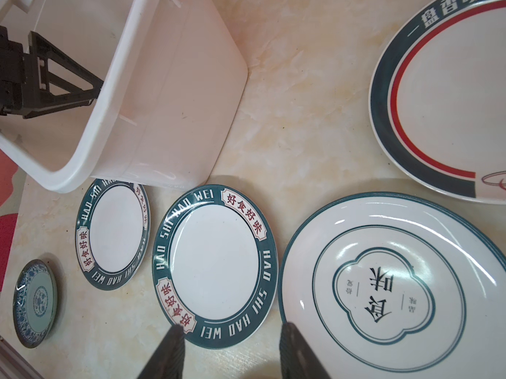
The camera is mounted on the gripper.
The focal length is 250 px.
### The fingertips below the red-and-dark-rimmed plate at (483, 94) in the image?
yes

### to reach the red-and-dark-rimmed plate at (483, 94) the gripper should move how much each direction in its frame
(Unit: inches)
8.7 to the right; 2.6 up; 6.4 forward

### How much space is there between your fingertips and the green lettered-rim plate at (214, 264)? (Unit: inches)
8.8

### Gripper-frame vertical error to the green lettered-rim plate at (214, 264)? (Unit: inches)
5.0 down

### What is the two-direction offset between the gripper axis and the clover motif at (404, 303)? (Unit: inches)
6.1 to the right; 3.4 down

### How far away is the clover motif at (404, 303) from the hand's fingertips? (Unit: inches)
7.8

